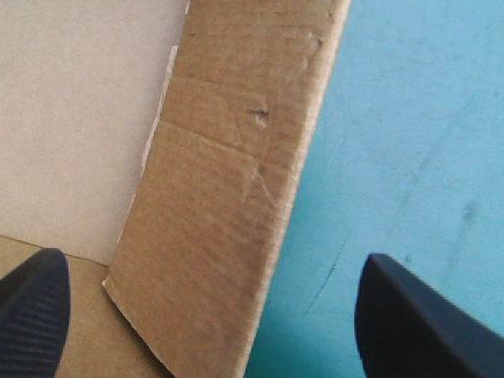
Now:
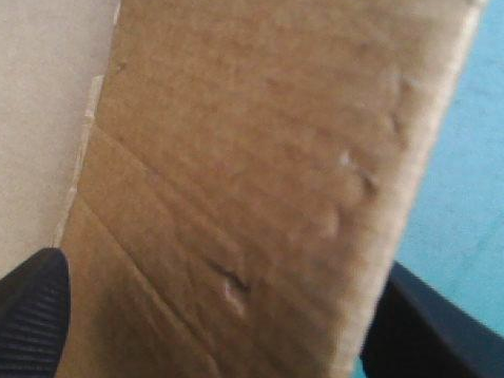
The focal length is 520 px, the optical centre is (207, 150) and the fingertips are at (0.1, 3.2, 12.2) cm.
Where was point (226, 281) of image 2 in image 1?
[256, 115]
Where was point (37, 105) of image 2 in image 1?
[127, 73]
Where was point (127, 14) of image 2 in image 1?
[194, 5]
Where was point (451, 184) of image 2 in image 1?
[401, 124]
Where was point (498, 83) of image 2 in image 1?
[427, 56]
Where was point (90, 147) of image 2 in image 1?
[169, 89]
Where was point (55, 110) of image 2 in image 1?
[138, 76]
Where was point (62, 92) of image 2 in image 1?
[143, 65]
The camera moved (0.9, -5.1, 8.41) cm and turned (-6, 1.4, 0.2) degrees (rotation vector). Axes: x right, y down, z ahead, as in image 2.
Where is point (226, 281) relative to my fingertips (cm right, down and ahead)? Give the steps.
In image 1: (256, 115)
Lens distortion: small
Corrected for the turn = (256, 115) rotated by (6, -1.4, -0.2) degrees = (244, 60)
Parallax in y = 60 - 281 = -221 px
Pixels from centre = 60 - 150 = -90 px
Depth = (focal length * move down - pixels from centre * move ahead) / parallax = (520 * (-5.1) - (-90) * 8.41) / (-221) = (-2652 - (-756.9)) / (-221) = -1895.1 / (-221) = 8.6 cm
Right of the camera = (x - centre x) * depth / focal length = (226 - 207) * 8.6 / 520 = 0.3 cm
Down from the camera = (y - centre y) * depth / focal length = (281 - 150) * 8.6 / 520 = 2.2 cm
Offset = (right, down, depth) - fingertips = (0.3, 2.2, 8.6) - (0.1, 3.2, 12.2) = (0.2, -1.0, -3.6) cm
Between the fingers? no
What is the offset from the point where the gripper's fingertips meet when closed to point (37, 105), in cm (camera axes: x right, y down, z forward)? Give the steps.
In image 1: (127, 73)
Lens distortion: small
Corrected for the turn = (127, 73) rotated by (6, -1.4, -0.2) degrees = (112, 16)
Parallax in y = 16 - 105 = -89 px
Pixels from centre = 16 - 150 = -134 px
Depth = (focal length * move down - pixels from centre * move ahead) / parallax = (520 * (-5.1) - (-134) * 8.41) / (-89) = (-2652 - (-1126.94)) / (-89) = -1525.06 / (-89) = 17.1 cm
Right of the camera = (x - centre x) * depth / focal length = (37 - 207) * 17.1 / 520 = -5.6 cm
Down from the camera = (y - centre y) * depth / focal length = (105 - 150) * 17.1 / 520 = -1.5 cm
Offset = (right, down, depth) - fingertips = (-5.6, -1.5, 17.1) - (0.1, 3.2, 12.2) = (-5.7, -4.7, 4.9) cm
Between the fingers? no
